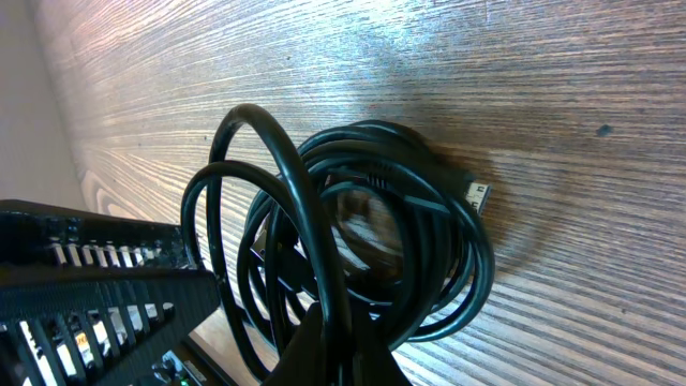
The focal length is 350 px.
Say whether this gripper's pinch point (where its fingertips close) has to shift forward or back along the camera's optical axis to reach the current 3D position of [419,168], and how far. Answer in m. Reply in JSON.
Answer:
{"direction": "forward", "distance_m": 0.018}

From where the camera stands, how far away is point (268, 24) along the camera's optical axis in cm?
18.7

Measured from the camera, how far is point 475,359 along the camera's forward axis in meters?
0.150

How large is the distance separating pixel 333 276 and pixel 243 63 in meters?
0.175

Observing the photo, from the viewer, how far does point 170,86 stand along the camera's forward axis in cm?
29.3

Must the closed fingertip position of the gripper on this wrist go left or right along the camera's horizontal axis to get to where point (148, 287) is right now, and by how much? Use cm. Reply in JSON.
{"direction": "left", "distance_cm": 5.9}

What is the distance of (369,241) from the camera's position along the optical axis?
6.76 inches

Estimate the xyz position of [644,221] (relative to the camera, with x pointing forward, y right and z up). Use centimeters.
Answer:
(9.8, 8.7, -0.8)

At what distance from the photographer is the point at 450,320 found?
0.126 metres

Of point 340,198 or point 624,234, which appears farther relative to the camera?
point 340,198

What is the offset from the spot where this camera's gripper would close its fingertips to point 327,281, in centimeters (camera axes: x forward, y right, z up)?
(-1.7, -0.2, 1.5)

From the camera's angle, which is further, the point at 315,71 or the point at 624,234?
the point at 315,71

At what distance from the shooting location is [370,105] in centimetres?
15.4

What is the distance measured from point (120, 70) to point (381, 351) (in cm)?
42.1

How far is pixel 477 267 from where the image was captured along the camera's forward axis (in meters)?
0.112

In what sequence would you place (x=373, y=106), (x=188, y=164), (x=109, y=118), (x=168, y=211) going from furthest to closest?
1. (x=109, y=118)
2. (x=168, y=211)
3. (x=188, y=164)
4. (x=373, y=106)

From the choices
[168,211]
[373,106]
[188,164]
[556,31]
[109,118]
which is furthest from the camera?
[109,118]

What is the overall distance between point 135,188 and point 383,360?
18.32 inches

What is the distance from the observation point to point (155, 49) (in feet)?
0.967

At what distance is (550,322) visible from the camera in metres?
0.123

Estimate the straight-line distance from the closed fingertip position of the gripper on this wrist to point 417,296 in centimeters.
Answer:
4.0

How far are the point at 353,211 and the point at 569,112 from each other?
10.0 cm

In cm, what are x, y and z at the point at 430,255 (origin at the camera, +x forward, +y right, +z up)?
(12.2, 3.2, -2.2)

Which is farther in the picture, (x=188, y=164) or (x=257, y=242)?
(x=188, y=164)

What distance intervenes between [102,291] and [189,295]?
0.025 m

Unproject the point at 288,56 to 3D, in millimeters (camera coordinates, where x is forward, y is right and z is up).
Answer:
(182, -27, 72)
